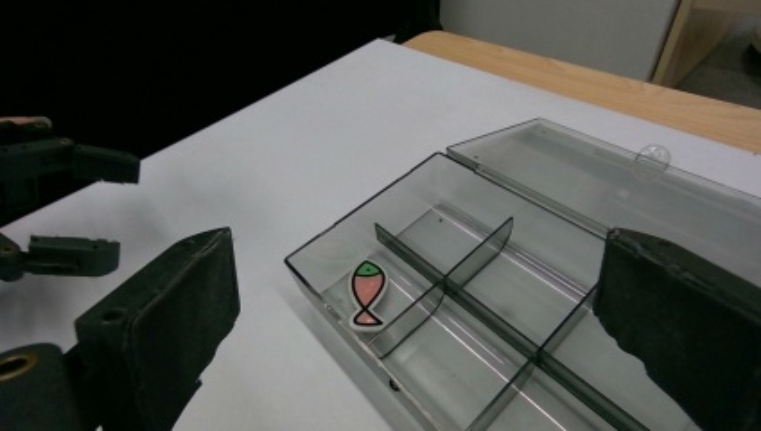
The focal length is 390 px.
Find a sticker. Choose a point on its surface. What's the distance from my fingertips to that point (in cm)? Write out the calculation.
Where the fingertips would meet: pixel (410, 238), depth ≈ 11.2 cm
Sticker: pixel (368, 279), depth ≈ 23.9 cm
Ahead = object depth - fingertip depth = 23.9 - 11.2 = 12.7 cm
Right of the fingertips ≈ -1.6 cm
Down from the fingertips ≈ 3.3 cm
Distance = √(ahead² + right² + down²) = √(12.7² + (-1.6)² + 3.3²) = 13.2 cm
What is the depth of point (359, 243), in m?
0.245
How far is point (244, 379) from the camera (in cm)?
21.5
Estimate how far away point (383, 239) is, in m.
0.250
